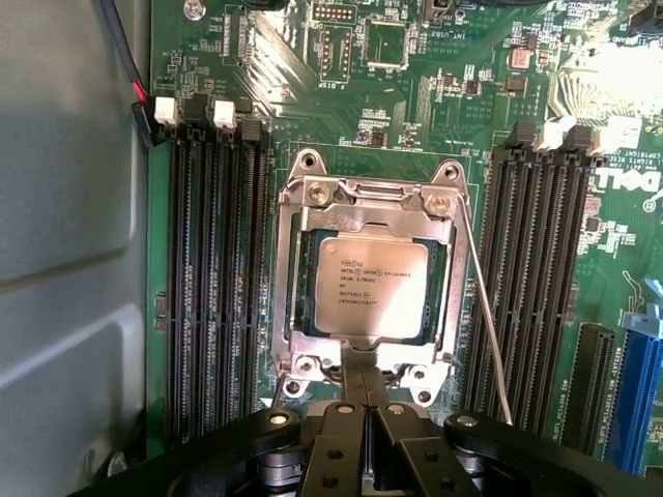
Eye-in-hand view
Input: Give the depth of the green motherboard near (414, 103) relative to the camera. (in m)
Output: Around 0.156 metres.
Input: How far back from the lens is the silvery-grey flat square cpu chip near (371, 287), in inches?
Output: It's roughly 6.2 inches from the lens.
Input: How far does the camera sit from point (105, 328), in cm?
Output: About 14.4 centimetres.
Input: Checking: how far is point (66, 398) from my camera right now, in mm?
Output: 128 millimetres or so.
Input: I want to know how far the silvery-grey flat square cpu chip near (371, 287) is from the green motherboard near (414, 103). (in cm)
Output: Best guess: 7.3 centimetres.
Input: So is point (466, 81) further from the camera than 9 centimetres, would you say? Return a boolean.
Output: True
